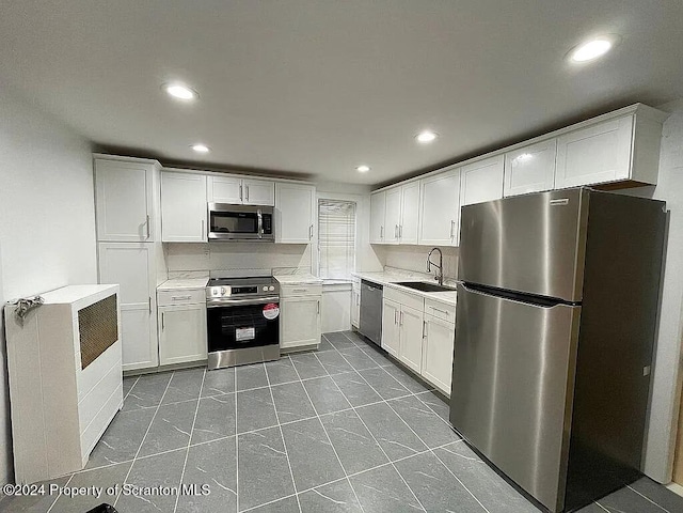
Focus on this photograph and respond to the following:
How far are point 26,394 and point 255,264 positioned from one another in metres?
2.52

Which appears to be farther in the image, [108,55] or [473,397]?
[473,397]

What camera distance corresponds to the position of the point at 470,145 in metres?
2.59

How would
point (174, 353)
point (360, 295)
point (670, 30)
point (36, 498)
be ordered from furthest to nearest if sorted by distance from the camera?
point (360, 295) > point (174, 353) > point (36, 498) > point (670, 30)

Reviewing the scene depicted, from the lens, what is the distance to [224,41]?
4.09 ft

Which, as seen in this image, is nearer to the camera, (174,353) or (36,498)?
(36,498)

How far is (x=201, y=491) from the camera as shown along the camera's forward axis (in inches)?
66.2

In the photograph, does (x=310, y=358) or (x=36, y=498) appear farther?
(x=310, y=358)

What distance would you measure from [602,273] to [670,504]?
1.44 meters

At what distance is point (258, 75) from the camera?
1.50 m

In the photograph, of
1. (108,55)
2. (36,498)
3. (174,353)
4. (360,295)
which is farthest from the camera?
(360,295)

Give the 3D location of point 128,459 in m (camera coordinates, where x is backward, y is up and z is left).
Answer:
(-1.90, -1.35, 1.42)

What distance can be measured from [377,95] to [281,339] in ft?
9.57

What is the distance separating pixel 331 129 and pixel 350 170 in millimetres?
1380

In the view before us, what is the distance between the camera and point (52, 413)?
5.65 feet

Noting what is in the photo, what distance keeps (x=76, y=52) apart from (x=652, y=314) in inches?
136

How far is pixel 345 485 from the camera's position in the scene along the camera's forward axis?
5.65 ft

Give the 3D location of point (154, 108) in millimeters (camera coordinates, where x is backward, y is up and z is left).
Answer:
(-1933, 1003, 1270)

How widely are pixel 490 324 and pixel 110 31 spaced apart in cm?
249

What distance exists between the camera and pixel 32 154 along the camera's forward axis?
6.24ft

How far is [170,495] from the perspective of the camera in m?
1.65

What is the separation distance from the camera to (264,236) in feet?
11.9

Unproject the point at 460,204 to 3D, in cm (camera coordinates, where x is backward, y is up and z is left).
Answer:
(-285, 52, -119)
